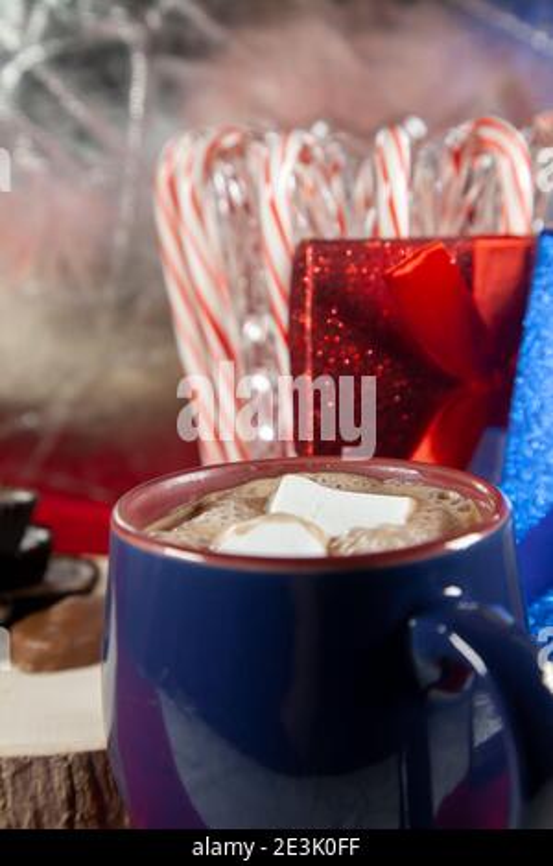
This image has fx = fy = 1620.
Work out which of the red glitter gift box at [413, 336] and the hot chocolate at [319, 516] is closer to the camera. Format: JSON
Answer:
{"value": "hot chocolate"}
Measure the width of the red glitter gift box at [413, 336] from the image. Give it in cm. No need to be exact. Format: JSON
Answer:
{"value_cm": 7}
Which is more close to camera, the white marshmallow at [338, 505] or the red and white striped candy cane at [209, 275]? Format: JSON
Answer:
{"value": "white marshmallow"}
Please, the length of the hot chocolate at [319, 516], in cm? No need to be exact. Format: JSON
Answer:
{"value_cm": 7}
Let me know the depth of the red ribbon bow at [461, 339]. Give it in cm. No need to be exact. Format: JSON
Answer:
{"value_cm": 45}
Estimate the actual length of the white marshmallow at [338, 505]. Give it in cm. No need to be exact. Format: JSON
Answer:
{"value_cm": 3}
